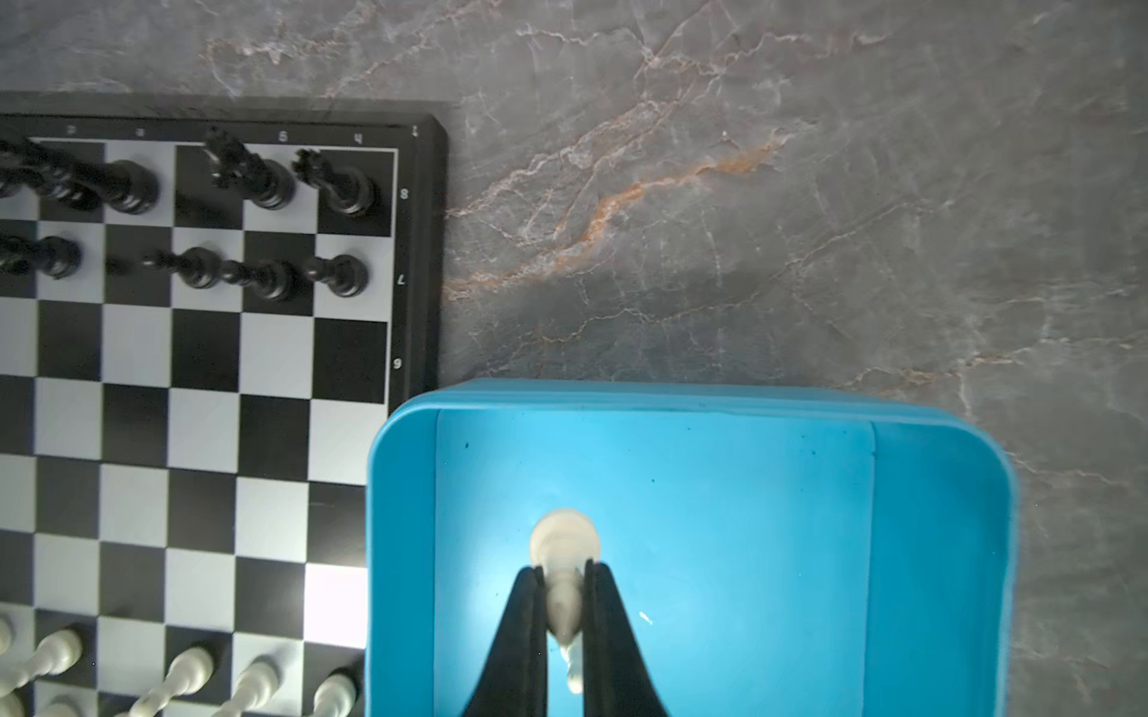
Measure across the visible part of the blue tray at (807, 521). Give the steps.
True span ~ 18.1 cm
Edge pixels: (368, 548), (1015, 548)
Span in the image = 1015 - 368 = 647 px
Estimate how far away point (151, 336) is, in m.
0.170
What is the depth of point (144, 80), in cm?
18.4
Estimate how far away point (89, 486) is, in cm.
17.4
